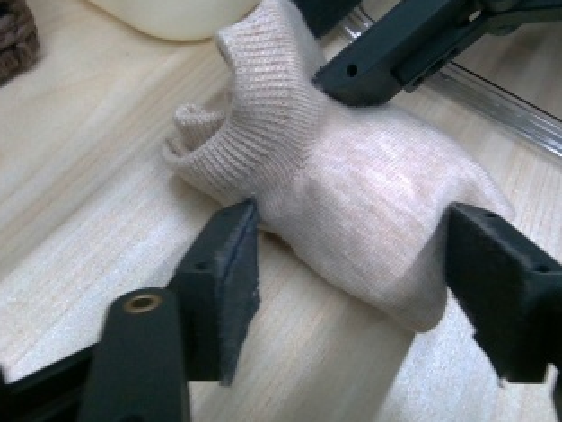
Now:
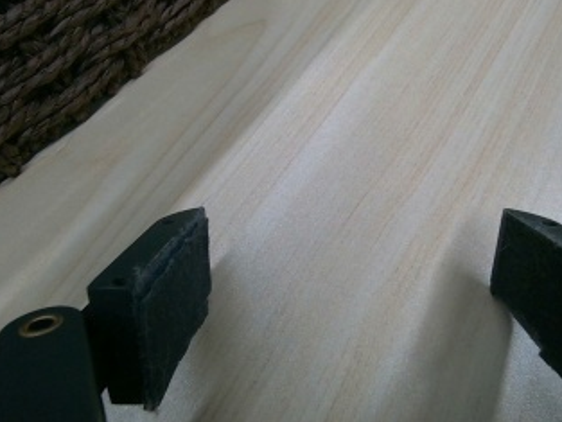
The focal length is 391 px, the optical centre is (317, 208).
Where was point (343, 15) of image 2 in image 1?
[125, 158]
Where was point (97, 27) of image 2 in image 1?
out of view
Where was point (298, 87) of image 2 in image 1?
[10, 284]
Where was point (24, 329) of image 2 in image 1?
on the gripper
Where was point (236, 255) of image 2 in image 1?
out of view
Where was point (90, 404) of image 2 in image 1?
on the gripper
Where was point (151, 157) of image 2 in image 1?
out of view
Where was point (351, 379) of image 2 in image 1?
out of view
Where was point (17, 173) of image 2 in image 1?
out of view
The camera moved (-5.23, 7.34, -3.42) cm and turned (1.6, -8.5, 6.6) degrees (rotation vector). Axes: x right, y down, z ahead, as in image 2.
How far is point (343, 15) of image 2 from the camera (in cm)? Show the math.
Match in image 1: (125, 158)
Lens distortion: small
With the camera's turn undone = (125, 158) rotated by (-1.6, 8.5, -6.6) degrees = (189, 189)
Disparity in y = 189 − 15 = 174 px
Pixels from centre = 189 − 208 = -19 px
Depth = (focal length × move down − pixels from centre × move ahead) / disparity = (391 × 7.34 − (-19) × (-3.42)) / 174 = (2869.94 − 64.98) / 174 = 2804.96 / 174 = 16.1 cm
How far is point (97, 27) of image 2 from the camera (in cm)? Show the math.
Match in image 1: out of view, so can't triangulate
Depth ≈ 12.0 cm
